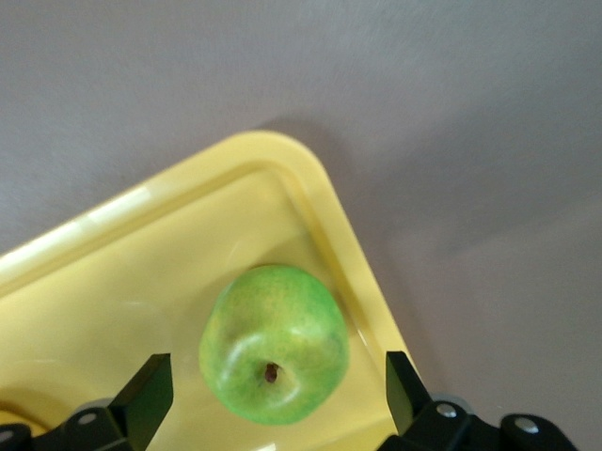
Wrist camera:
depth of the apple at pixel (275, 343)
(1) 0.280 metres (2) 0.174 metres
2
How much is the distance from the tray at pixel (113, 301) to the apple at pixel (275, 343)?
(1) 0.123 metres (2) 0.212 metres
1
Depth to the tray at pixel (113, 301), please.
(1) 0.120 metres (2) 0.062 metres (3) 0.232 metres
3
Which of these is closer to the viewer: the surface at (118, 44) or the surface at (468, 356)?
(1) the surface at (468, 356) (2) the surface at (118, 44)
2
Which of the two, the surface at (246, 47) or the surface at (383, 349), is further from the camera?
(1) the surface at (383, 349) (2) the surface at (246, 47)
1
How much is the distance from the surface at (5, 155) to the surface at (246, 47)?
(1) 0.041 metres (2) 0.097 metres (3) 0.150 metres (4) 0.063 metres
3
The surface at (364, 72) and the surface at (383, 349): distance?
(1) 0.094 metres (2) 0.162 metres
2
